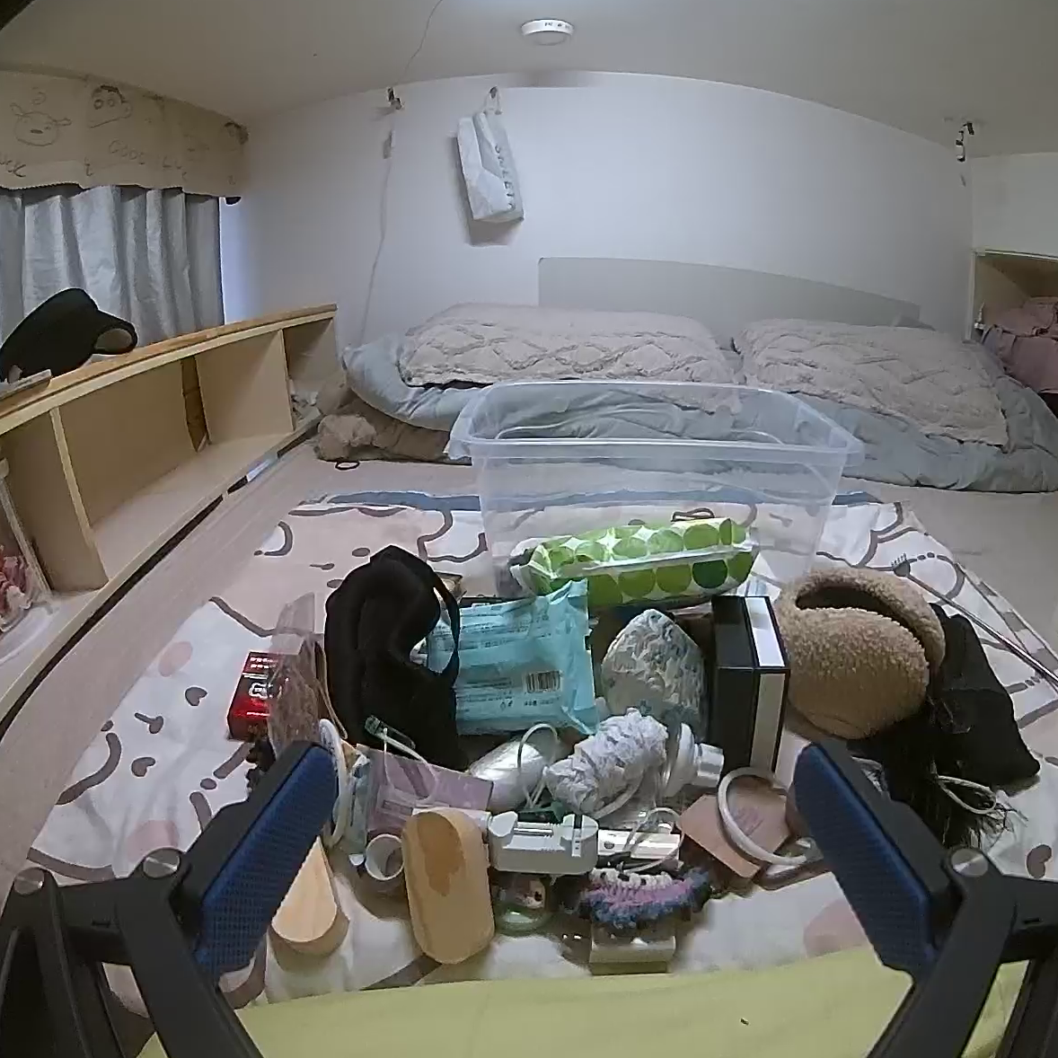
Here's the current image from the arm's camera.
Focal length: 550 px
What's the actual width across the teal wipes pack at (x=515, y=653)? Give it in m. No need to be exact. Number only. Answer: 0.09
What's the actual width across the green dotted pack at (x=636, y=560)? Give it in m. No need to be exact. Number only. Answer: 0.06
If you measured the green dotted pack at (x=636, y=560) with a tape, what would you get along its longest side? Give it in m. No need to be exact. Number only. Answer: 0.17
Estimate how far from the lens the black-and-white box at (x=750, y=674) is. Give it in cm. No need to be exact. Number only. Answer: 33
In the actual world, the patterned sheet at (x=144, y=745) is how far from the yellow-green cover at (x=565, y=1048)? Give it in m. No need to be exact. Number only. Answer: 0.39
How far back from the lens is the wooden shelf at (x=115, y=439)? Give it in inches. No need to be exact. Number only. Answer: 30
